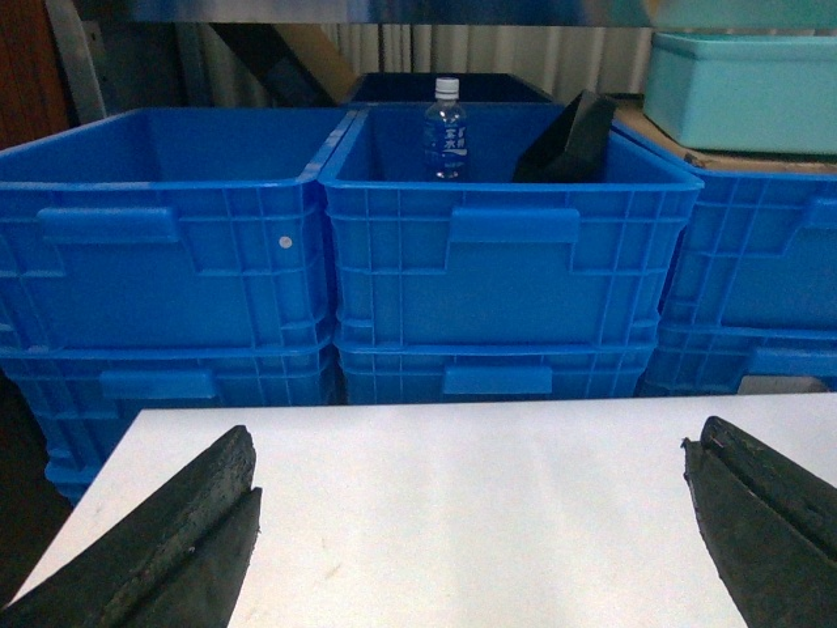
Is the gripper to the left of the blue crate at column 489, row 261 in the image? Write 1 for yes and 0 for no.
1
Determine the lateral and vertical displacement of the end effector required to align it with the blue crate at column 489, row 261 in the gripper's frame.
Go 1.7 inches to the right and 4.4 inches down.
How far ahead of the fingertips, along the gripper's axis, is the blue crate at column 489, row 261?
About 13.6 inches, forward only.
